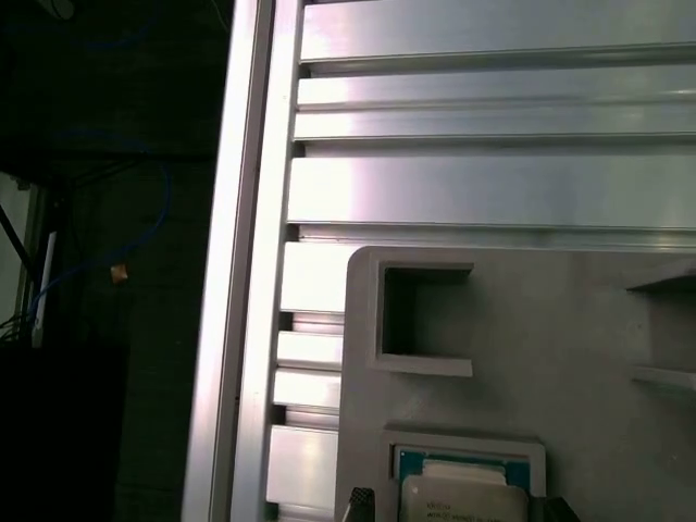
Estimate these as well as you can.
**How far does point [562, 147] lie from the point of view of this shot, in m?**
About 0.176 metres

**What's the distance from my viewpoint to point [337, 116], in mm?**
About 185 millimetres

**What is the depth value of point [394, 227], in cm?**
About 17.8 centimetres

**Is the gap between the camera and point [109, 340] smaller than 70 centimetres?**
No

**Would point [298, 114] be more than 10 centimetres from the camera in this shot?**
Yes

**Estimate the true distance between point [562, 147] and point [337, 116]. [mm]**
About 95 millimetres

